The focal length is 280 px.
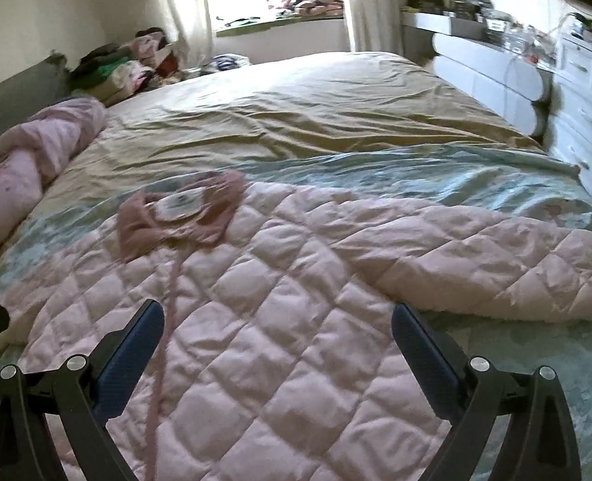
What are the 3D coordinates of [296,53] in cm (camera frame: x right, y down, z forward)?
(3.0, -174.9, 222.2)

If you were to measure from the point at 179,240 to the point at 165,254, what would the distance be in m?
0.03

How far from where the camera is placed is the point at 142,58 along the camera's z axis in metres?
1.55

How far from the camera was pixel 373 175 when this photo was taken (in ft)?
1.51

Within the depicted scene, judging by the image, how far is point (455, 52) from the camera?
4.475 feet

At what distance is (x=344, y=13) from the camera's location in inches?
75.76

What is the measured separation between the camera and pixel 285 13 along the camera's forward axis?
2.03 m

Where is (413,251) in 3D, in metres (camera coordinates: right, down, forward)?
(0.127, 0.012, 0.285)

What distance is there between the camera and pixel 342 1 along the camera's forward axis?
6.105 feet

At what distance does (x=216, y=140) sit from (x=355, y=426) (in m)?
0.68

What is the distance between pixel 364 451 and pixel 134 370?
0.19 meters

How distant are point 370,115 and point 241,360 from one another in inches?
24.58

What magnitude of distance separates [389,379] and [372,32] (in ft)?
8.94

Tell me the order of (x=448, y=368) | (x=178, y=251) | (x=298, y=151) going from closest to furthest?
(x=448, y=368)
(x=178, y=251)
(x=298, y=151)

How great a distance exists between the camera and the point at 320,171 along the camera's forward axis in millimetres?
495

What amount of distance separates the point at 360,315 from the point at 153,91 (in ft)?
5.87

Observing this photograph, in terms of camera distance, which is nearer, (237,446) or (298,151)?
(237,446)

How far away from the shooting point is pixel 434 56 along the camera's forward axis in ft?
6.42

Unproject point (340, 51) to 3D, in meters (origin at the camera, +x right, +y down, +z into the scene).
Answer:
(0.448, -1.783, 2.211)

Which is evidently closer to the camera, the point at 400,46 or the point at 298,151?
the point at 298,151

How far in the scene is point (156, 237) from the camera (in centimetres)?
40.0

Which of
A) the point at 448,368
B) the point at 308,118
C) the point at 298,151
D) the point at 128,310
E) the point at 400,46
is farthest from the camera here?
the point at 400,46

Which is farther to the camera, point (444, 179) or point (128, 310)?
point (444, 179)
